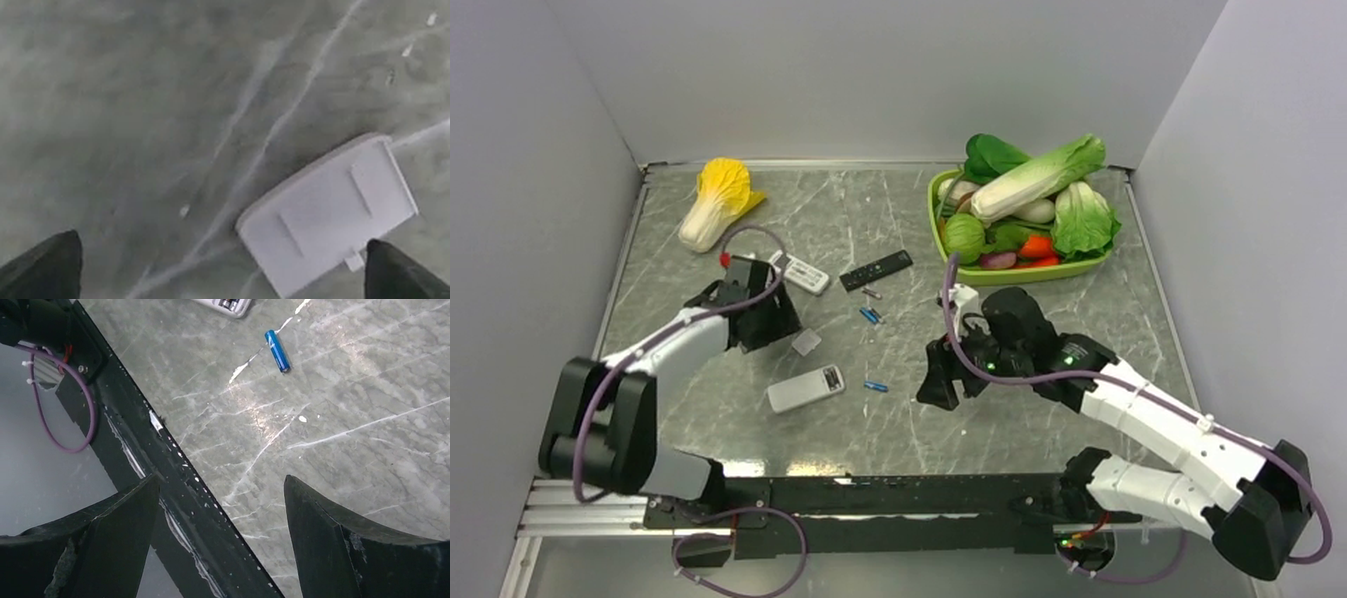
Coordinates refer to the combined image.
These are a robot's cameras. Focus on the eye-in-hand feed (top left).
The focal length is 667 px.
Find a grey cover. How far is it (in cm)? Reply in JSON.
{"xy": [328, 213], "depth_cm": 19.2}
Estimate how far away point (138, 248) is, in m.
0.181
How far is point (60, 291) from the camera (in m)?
0.131
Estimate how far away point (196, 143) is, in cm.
17.5
